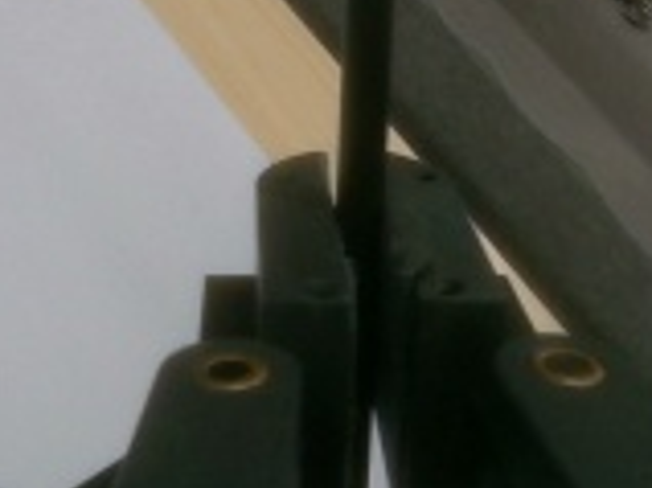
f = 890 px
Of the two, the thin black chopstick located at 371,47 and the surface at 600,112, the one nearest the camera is the thin black chopstick located at 371,47.
